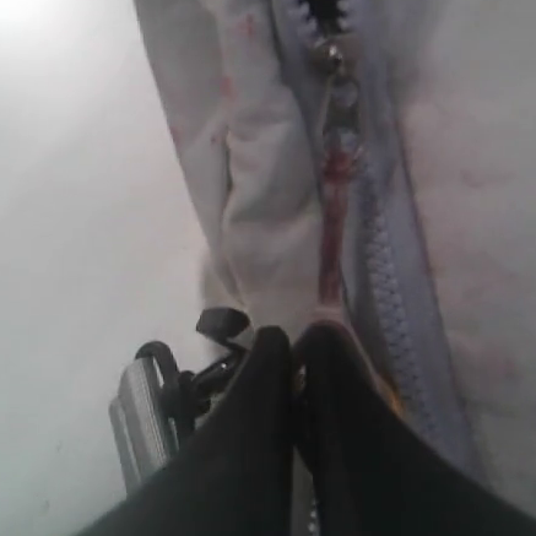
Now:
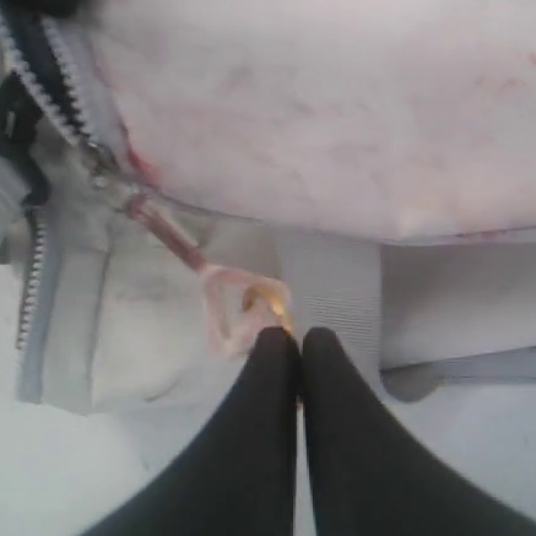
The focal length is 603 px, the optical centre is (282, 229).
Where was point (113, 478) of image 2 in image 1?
out of view
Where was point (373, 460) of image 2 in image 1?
on the gripper
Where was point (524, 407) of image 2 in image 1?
out of view
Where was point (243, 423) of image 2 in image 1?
on the gripper
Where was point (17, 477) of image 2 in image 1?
out of view
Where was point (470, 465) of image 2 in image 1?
out of view
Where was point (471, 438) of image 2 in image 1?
out of view
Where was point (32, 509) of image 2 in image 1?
out of view
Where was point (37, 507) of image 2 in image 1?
out of view
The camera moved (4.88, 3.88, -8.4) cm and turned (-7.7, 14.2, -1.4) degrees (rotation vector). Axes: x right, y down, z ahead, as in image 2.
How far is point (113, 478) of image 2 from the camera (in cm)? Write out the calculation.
In image 1: out of view, so can't triangulate
Depth by eye ≈ 29.9 cm
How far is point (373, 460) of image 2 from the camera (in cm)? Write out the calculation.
In image 1: it moves with the camera, so can't triangulate
Depth by eye ≈ 7.3 cm
